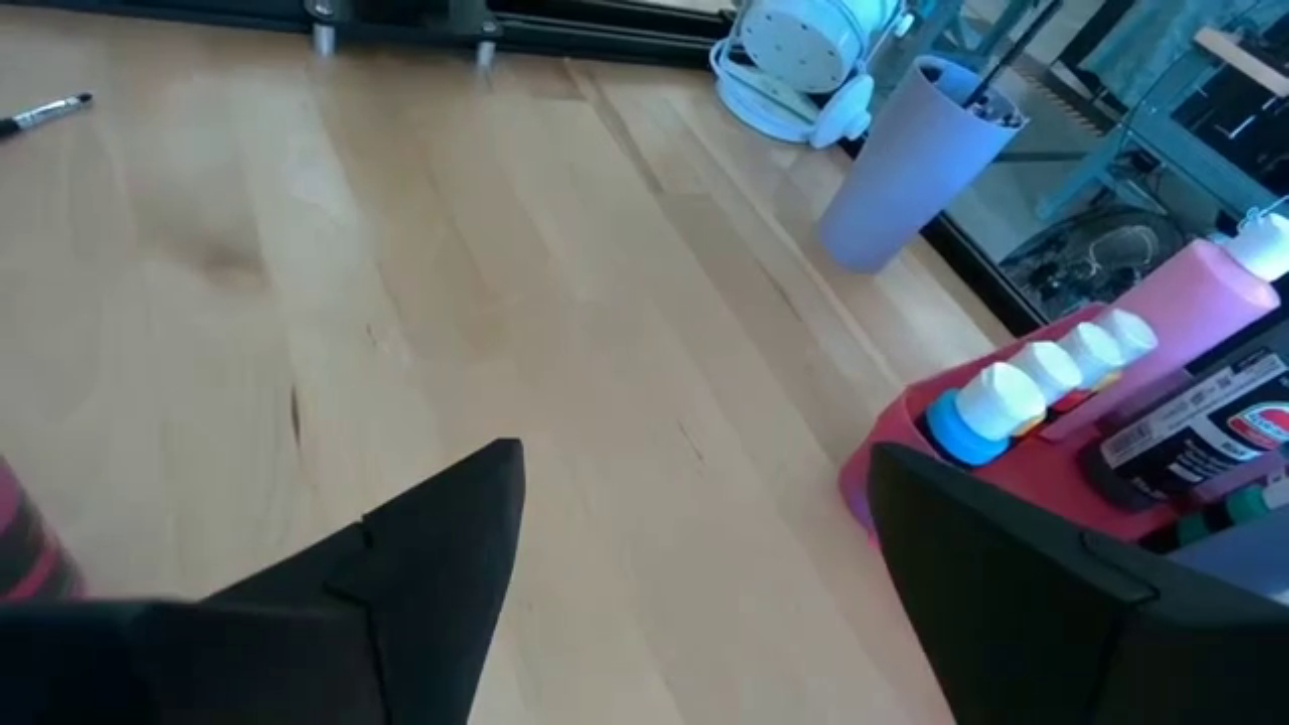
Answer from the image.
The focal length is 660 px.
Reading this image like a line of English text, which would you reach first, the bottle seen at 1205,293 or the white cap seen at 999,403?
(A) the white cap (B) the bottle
(A)
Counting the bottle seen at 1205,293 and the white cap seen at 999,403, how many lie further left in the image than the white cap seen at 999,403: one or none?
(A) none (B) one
(A)
